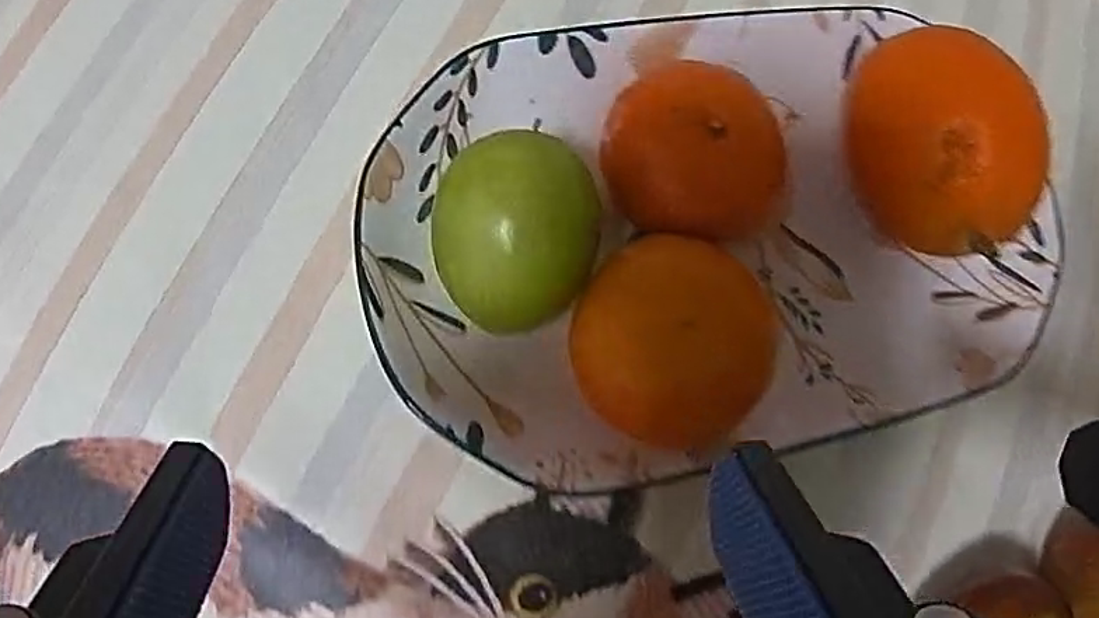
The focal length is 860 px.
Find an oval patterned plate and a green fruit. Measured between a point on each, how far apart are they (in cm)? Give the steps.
Oval patterned plate: pixel (890, 334), depth ≈ 29.5 cm
Green fruit: pixel (516, 201), depth ≈ 24.6 cm
Offset across the image ≈ 15.3 cm
Depth offset = 29.5 - 24.6 = 4.9 cm
Total distance = sqrt(offset across the image^2 + depth offset^2) = sqrt(15.3^2 + 4.9^2) = 16.1 cm
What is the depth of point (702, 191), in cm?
26.1
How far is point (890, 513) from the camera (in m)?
0.282
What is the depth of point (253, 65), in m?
0.320
